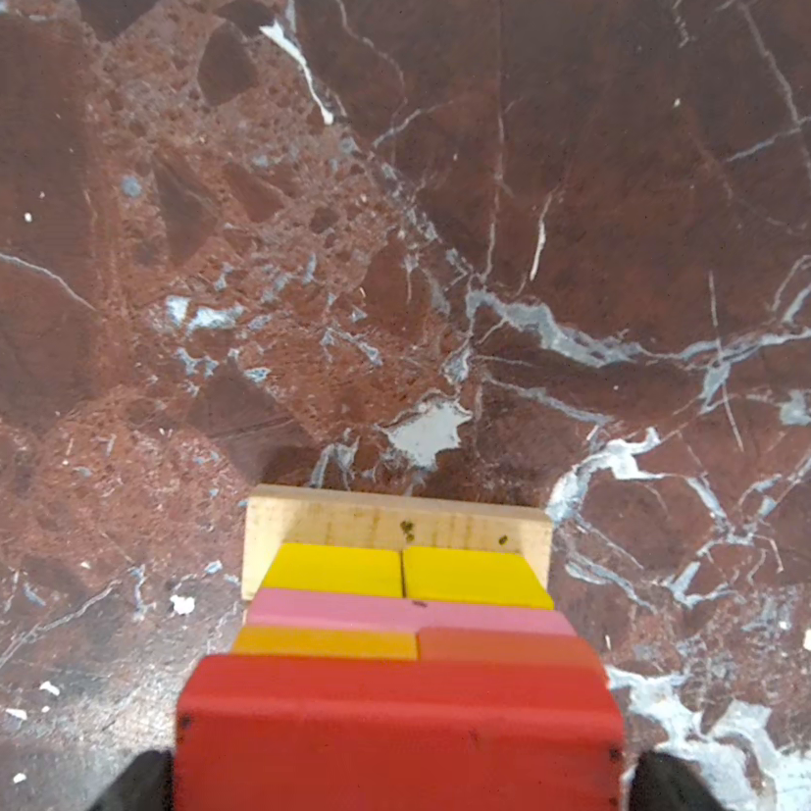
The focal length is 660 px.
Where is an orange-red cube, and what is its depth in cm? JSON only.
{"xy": [507, 646], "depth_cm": 10.7}
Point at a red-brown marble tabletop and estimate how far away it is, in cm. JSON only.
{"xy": [497, 168], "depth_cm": 16.9}
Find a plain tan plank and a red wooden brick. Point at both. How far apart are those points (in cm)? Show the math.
Plain tan plank: at (375, 526), depth ≈ 16.2 cm
Red wooden brick: at (397, 800), depth ≈ 8.7 cm
Offset in the image plane ≈ 2.1 cm
Depth offset = 16.2 − 8.7 = 7.5 cm
Total distance = √(offset in the image plane² + depth offset²) = √(2.1² + 7.5²) = 7.8 cm
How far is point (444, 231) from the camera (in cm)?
17.0
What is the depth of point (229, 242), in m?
0.169
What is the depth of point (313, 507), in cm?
16.2
